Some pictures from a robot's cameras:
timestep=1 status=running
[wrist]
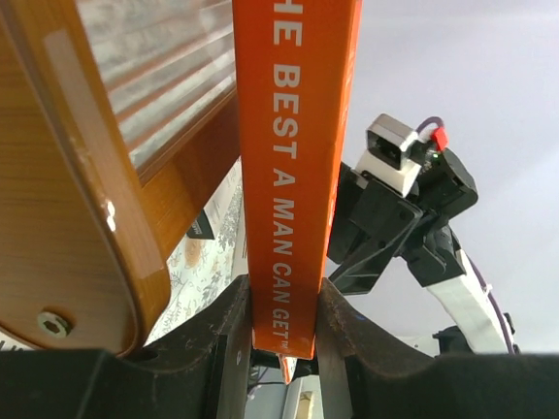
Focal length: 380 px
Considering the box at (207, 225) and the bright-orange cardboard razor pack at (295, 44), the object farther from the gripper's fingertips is the box.
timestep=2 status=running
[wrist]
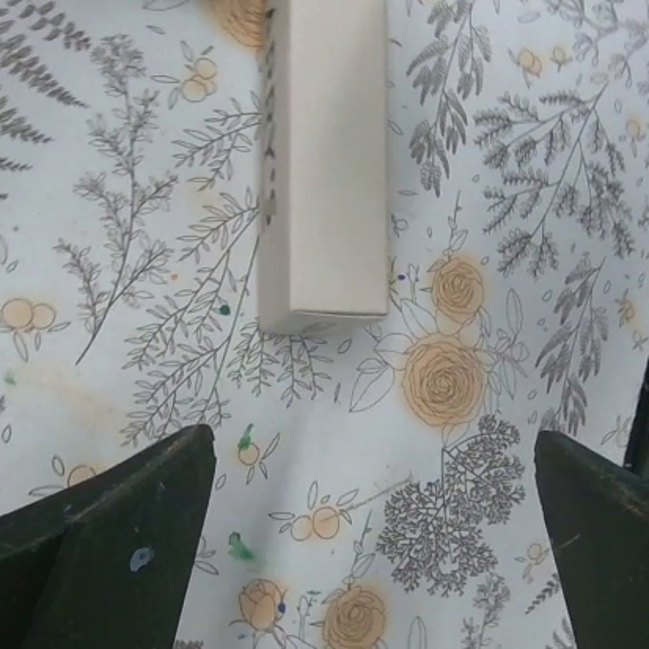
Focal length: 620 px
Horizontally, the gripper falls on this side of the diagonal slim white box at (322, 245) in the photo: right
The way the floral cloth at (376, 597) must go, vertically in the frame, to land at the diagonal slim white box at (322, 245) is up.
